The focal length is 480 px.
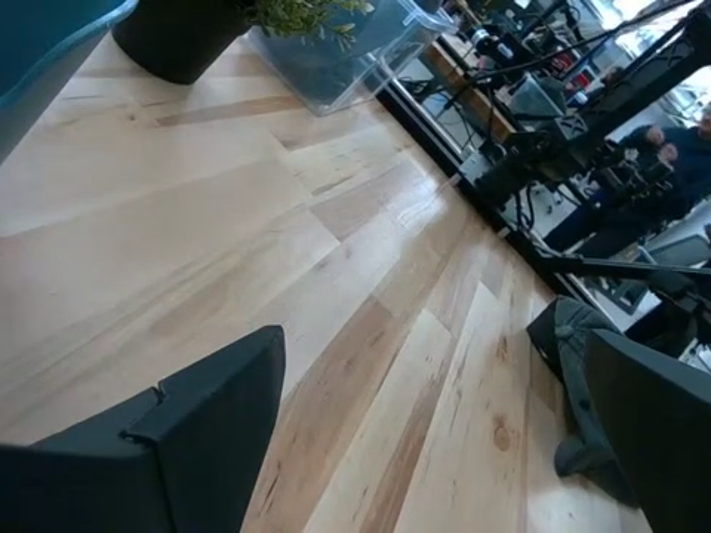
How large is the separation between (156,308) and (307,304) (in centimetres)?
10.9

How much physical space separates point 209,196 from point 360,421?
183 millimetres

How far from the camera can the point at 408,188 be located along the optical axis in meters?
0.626

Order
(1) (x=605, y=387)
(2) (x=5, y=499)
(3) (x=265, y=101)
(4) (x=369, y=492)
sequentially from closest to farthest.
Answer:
1. (2) (x=5, y=499)
2. (1) (x=605, y=387)
3. (4) (x=369, y=492)
4. (3) (x=265, y=101)

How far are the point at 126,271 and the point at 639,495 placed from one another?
0.241 m

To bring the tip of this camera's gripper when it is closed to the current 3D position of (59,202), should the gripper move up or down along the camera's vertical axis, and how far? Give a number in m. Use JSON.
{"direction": "up", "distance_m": 0.052}

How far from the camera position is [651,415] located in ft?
0.254

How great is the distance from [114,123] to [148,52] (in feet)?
0.299

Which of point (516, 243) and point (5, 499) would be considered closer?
point (5, 499)

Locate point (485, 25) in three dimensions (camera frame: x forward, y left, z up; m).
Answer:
(2.175, -0.604, 1.118)

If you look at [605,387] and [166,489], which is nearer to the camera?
[166,489]

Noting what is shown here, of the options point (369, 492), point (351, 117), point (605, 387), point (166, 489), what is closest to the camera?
point (166, 489)

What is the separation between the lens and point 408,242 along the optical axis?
0.519m

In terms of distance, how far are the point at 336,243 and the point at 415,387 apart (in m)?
0.139

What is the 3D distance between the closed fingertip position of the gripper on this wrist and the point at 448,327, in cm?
35.4

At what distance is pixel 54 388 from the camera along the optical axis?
0.639 feet

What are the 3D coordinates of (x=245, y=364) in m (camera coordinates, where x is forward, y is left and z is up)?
(0.086, 0.019, -0.017)

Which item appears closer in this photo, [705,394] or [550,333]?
[705,394]

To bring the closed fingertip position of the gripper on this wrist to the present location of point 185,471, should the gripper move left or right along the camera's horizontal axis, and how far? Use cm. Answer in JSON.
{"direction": "left", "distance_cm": 4.5}

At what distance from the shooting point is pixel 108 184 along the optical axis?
0.285m

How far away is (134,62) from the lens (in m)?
0.385

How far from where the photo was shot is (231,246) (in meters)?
0.323

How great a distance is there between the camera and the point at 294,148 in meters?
0.476

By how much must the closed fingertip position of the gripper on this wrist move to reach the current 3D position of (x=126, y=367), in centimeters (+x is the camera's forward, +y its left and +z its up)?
(11.1, 12.0, -2.4)

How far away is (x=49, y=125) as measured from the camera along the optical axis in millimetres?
286

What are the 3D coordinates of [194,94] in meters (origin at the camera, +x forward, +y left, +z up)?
(0.417, 0.133, 0.145)

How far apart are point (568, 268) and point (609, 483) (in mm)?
403
